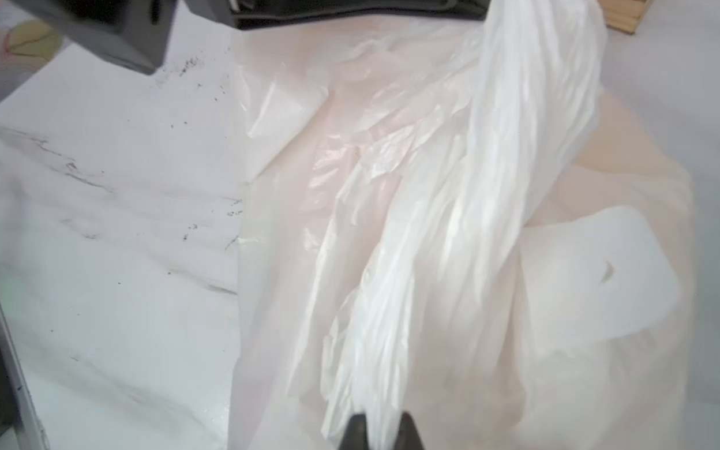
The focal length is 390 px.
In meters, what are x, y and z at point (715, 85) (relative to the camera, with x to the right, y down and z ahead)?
(0.255, -0.093, 0.263)

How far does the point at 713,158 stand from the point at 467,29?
0.244 m

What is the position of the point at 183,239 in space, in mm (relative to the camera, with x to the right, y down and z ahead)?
(-148, 11, 334)

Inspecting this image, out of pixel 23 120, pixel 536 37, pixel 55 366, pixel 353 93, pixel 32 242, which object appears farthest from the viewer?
pixel 23 120

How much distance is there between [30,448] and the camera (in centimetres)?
30.1

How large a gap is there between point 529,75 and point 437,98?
0.034m

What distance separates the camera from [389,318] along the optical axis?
94 millimetres

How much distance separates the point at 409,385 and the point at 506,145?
0.200 feet

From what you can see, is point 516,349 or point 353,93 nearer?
point 516,349

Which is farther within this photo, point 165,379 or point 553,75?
point 165,379

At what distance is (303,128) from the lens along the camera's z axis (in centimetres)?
14.4

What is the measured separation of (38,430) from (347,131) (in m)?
0.337

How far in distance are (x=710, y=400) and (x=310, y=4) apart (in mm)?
269

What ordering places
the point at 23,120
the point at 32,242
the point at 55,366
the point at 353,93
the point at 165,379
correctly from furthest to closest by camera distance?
the point at 23,120 → the point at 32,242 → the point at 55,366 → the point at 165,379 → the point at 353,93

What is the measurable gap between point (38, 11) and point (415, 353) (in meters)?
0.105

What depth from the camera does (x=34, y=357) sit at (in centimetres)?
32.9

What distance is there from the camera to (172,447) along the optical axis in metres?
0.273

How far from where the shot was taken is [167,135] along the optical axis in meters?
0.385

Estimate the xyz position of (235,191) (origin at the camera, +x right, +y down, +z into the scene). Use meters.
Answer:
(-0.107, -0.028, 0.339)

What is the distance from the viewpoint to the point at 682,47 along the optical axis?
0.919 feet

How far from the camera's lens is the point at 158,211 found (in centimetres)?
35.2

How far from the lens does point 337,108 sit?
13.8 cm

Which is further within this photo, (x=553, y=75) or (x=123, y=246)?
(x=123, y=246)
